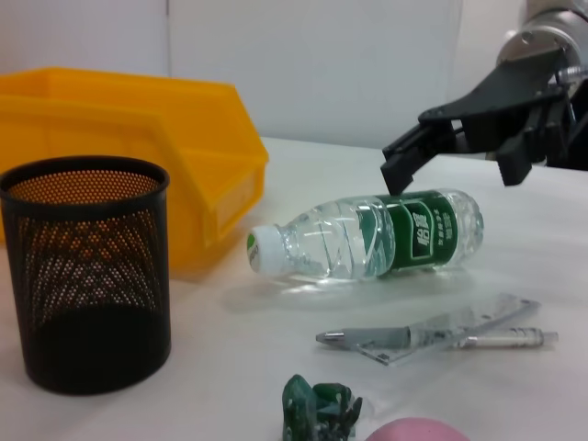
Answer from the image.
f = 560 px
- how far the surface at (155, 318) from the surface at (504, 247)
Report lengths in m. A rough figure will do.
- 0.32 metres
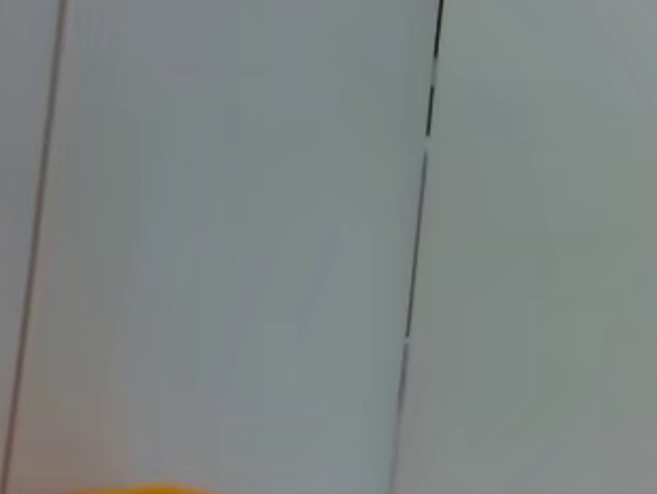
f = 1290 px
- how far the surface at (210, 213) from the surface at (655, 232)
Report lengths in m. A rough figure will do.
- 0.33 metres
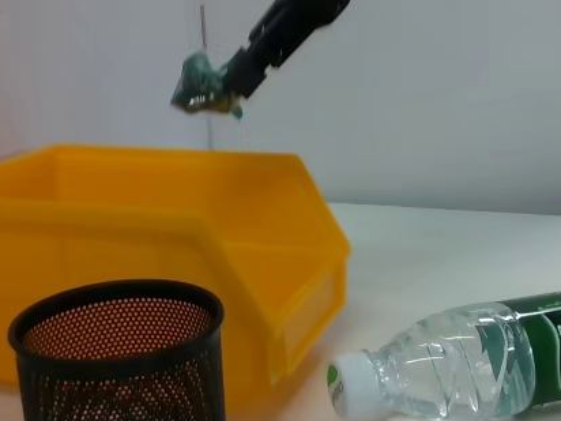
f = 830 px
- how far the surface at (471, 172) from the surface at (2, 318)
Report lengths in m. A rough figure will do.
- 0.51 metres
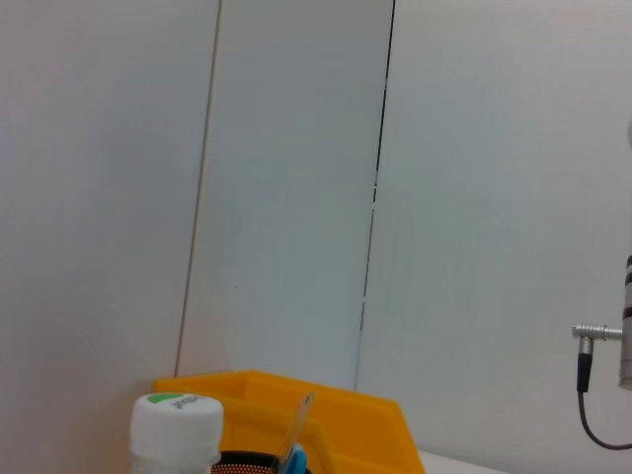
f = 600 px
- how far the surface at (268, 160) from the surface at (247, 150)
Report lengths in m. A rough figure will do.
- 0.04 metres
